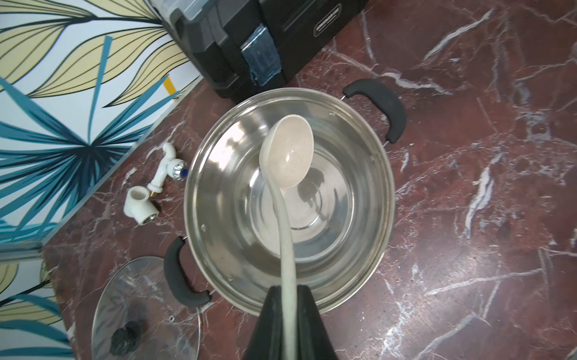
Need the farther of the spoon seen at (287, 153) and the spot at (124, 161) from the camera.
spot at (124, 161)

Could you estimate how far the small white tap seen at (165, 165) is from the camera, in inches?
16.0

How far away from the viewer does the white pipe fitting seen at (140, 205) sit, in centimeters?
38.4

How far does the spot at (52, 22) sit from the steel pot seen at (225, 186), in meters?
0.331

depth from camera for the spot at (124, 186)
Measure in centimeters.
45.4

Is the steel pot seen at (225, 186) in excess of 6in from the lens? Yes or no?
yes

